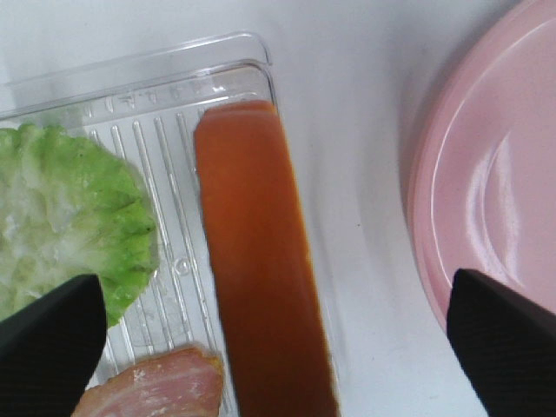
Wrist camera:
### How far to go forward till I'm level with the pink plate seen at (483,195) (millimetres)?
91 mm in the pointing direction.

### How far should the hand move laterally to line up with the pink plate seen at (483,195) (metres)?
I'd say 0.101 m right.

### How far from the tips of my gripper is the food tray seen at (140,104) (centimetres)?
The fingertips are 13.5 cm from the food tray seen at (140,104).

